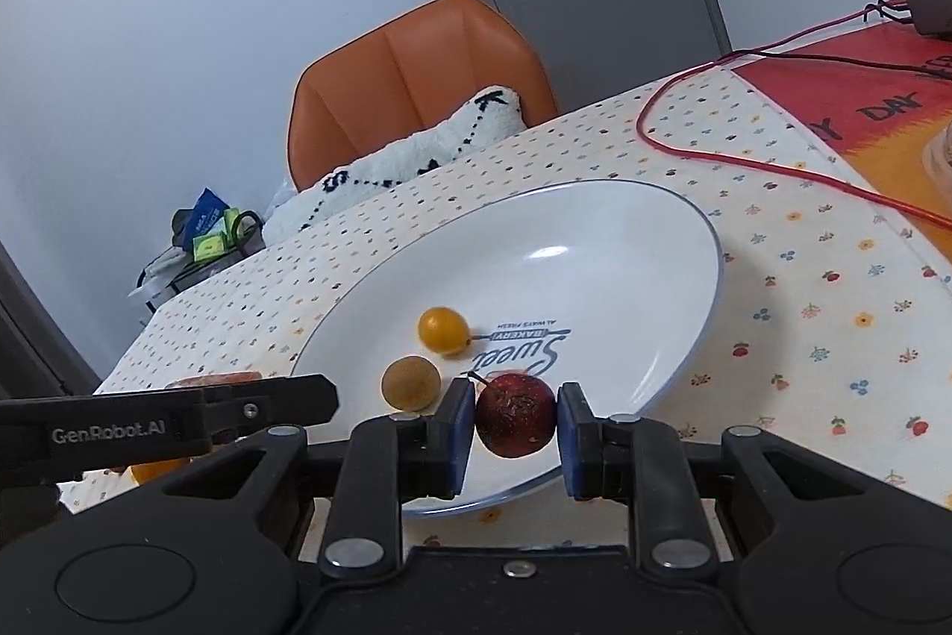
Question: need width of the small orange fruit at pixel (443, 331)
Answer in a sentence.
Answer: The small orange fruit at pixel (443, 331) has a width of 2.5 centimeters.

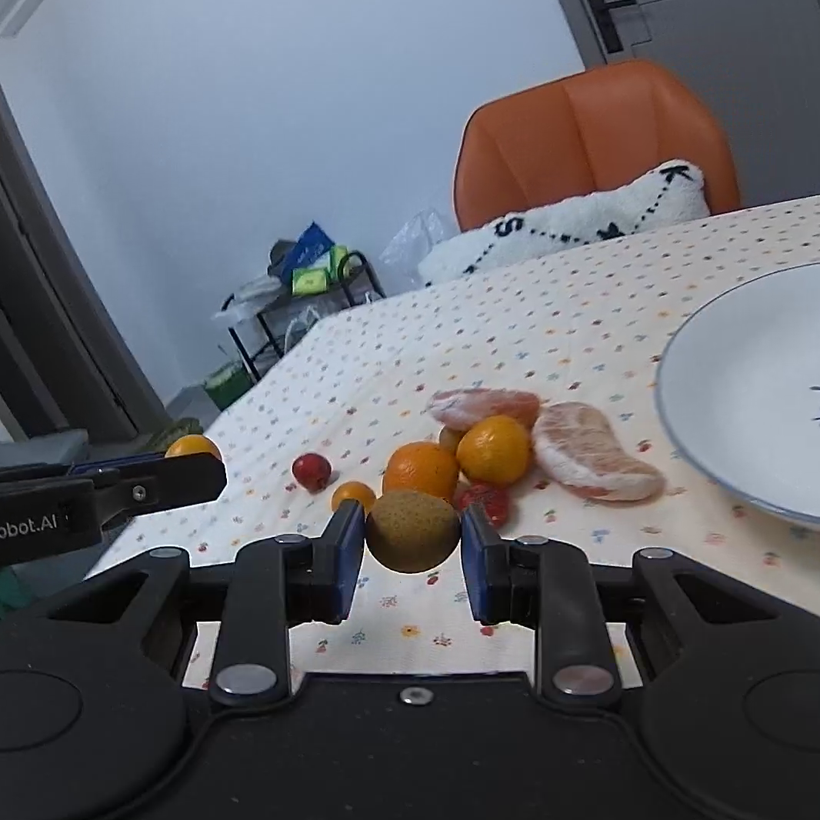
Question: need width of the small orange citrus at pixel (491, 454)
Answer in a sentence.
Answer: The small orange citrus at pixel (491, 454) has a width of 3.6 centimeters.

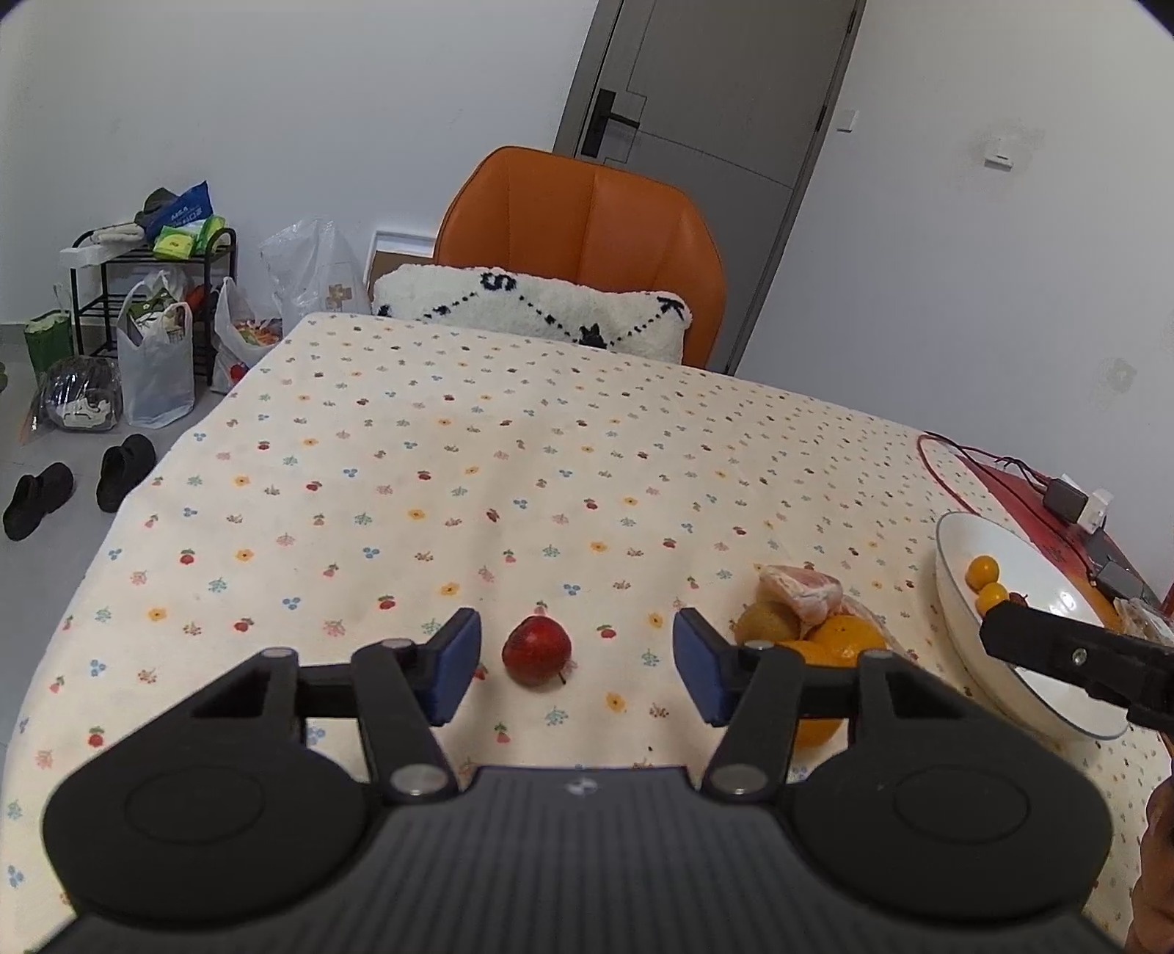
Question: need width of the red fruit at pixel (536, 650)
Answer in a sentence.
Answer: The red fruit at pixel (536, 650) has a width of 2.5 centimeters.

